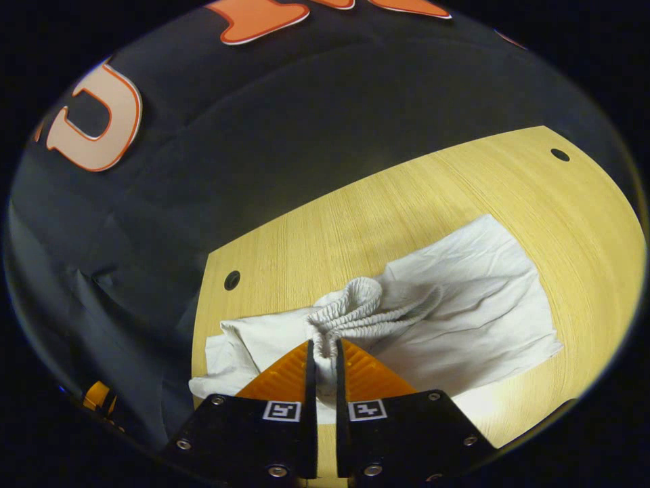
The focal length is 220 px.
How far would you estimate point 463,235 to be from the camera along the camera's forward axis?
0.257 metres

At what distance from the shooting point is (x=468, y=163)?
0.365 metres

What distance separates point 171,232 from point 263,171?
0.310 m

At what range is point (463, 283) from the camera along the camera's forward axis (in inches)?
8.56

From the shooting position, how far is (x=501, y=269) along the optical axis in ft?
0.644

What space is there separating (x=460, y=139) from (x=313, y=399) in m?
0.568

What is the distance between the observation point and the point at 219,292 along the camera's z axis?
19.09 inches

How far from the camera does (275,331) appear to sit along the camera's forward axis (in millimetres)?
318

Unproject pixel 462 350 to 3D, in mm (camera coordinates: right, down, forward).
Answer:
(142, 122, 165)

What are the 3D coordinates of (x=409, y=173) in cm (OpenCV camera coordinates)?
(18.2, -17.4, 42.1)

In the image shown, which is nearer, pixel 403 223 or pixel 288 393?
pixel 288 393

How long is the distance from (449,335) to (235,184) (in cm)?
45.4

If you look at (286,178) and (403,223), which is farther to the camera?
(286,178)

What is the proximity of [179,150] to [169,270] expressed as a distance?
1.402 feet

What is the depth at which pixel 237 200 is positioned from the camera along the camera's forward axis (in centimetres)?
44.4

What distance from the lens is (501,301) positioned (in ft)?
0.563

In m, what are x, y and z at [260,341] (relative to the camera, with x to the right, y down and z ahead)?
(-0.109, 0.188, 0.322)

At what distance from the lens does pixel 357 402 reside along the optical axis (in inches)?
2.52

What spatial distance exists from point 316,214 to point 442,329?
365mm

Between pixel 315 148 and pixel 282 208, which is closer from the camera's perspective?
pixel 315 148

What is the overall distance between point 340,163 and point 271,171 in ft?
0.457

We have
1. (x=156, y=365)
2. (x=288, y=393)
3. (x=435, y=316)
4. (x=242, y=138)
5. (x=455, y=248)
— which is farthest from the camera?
(x=156, y=365)

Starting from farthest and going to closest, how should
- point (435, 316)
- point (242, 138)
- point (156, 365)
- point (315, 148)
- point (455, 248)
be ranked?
1. point (156, 365)
2. point (315, 148)
3. point (242, 138)
4. point (455, 248)
5. point (435, 316)
